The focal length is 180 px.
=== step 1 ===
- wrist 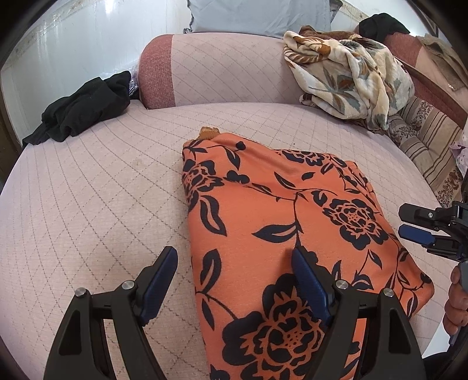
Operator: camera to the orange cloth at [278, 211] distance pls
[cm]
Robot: 13.1
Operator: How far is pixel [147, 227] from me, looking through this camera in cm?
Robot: 18.5
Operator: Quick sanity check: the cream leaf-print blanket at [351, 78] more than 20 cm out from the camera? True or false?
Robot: True
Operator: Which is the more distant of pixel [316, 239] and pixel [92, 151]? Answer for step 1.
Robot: pixel [92, 151]
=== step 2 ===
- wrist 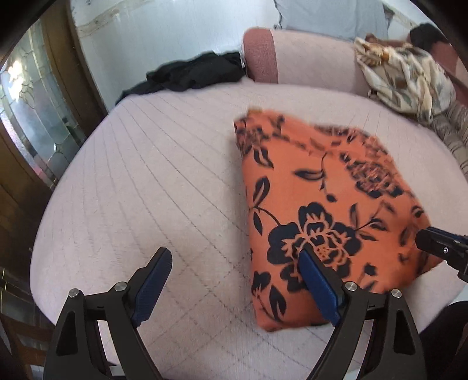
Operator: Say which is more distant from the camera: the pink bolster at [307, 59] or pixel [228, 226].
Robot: pink bolster at [307, 59]
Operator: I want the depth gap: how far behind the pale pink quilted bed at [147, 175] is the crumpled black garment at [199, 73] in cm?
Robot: 15.9
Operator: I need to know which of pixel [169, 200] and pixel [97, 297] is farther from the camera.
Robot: pixel [169, 200]
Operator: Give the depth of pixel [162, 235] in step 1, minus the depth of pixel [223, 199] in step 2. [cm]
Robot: -4.1
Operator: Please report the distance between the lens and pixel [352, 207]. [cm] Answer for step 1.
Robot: 15.3
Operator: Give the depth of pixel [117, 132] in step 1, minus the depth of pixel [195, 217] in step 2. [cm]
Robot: 9.2
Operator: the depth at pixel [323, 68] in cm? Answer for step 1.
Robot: 35.7
